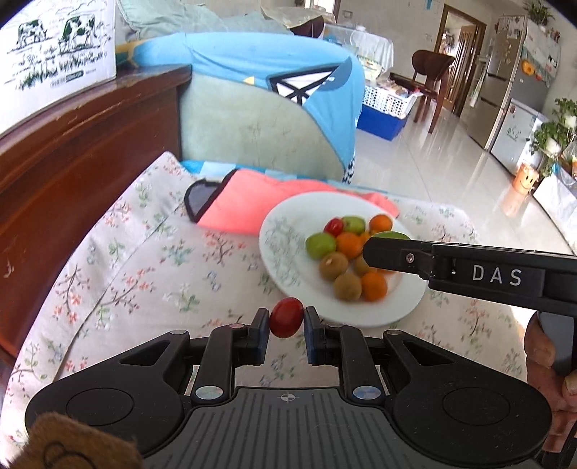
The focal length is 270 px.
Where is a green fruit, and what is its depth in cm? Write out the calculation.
Position in the image: (319, 245)
Edge pixels: (306, 252), (333, 237)
Size in pixels = √((333 - 306)² + (252 - 237)²) = 31 px
Real size ≈ 3.3 cm
Distance from the camera = focal length × real size / size in pixels = 270 × 3.3 / 31 = 28.7 cm
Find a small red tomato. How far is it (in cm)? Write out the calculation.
Position in the image: (287, 315)
Edge pixels: (277, 336), (295, 298)
Size in pixels = √((295 - 277)² + (336 - 298)²) = 42 px
Real size ≈ 2.2 cm
Distance from the camera = focal length × real size / size in pixels = 270 × 2.2 / 42 = 14.1 cm
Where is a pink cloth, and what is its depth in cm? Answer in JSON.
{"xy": [241, 209], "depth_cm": 32.4}
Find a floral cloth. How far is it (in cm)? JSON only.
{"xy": [147, 272], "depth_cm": 26.4}
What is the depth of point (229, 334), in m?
0.094
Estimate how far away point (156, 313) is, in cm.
23.1
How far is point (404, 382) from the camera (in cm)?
6.8
